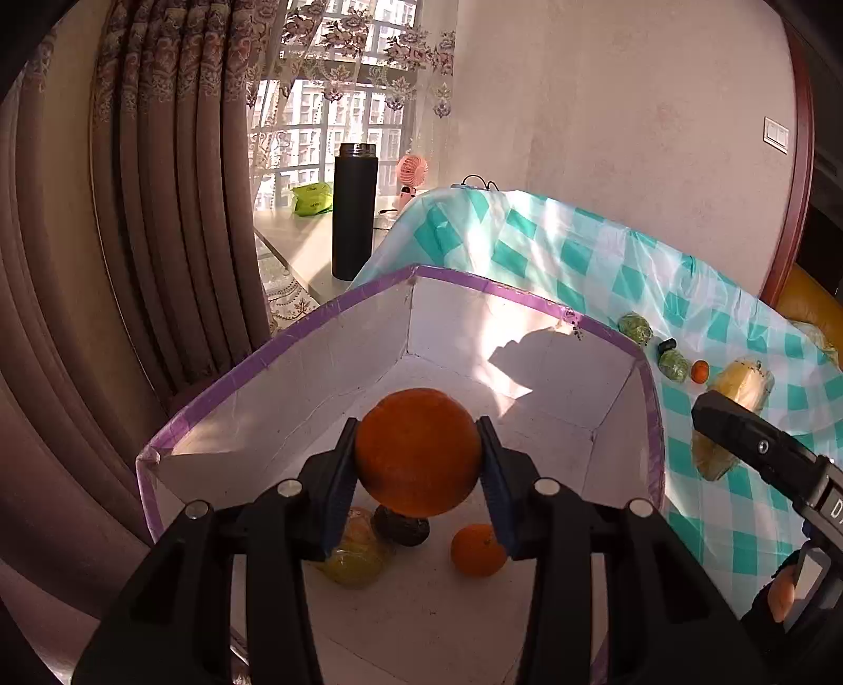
In reality, the tangerine at pixel 417,446 is 40 mm wide.
